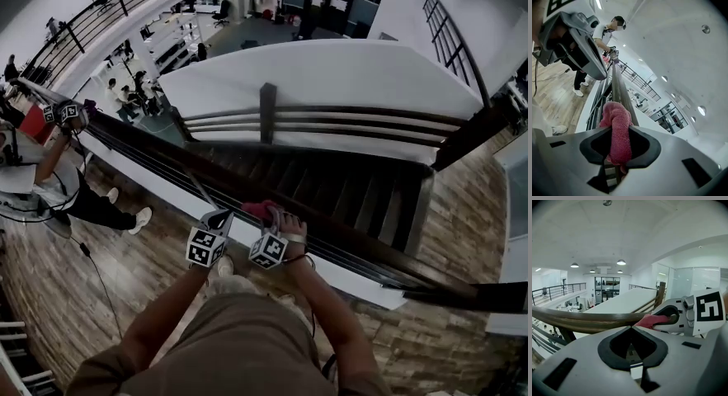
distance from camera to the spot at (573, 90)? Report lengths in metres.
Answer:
Roughly 0.99 metres.
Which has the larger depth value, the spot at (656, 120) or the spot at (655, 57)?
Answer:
The spot at (656, 120) is further away.
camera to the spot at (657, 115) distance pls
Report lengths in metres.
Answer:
That's 7.63 metres.
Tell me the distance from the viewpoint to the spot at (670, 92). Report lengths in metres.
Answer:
About 6.98 metres from the camera.
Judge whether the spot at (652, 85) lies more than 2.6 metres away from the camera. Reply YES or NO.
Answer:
YES
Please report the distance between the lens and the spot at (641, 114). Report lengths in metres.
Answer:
Somewhere near 2.02 metres.
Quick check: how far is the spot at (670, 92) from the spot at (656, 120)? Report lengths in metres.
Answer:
Just about 4.20 metres.
